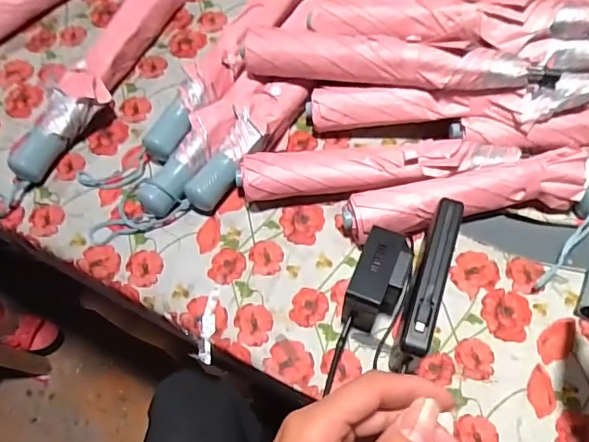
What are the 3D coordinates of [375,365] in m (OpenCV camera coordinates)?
(0.077, 0.137, 0.439)

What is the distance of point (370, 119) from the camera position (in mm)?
550

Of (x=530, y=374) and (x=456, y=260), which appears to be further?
(x=456, y=260)

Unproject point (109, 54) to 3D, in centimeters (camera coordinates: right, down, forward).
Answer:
(-22.3, -19.8, 60.7)

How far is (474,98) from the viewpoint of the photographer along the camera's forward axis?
524 mm

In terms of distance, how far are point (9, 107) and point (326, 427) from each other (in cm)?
58.7

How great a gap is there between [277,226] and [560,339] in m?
0.303

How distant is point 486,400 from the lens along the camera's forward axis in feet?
1.378

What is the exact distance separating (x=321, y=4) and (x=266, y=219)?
0.248 m

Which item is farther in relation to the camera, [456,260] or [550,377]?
[456,260]

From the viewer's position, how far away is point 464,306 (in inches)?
18.36

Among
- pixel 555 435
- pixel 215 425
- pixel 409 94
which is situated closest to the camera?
pixel 555 435

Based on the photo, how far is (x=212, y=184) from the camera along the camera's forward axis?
51.0 cm

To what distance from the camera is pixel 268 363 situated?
0.447m

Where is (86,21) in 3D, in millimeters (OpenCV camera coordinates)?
(-283, -269, 689)

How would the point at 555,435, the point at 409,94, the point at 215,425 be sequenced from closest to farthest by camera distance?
the point at 555,435, the point at 215,425, the point at 409,94

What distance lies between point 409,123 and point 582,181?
187 mm

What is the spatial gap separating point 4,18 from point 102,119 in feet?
0.633

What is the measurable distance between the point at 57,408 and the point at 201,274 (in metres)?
0.920

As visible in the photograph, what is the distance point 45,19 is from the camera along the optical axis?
2.255 ft

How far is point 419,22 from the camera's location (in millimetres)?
540

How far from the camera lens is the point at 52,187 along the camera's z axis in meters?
0.557

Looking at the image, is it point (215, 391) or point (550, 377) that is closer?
point (550, 377)
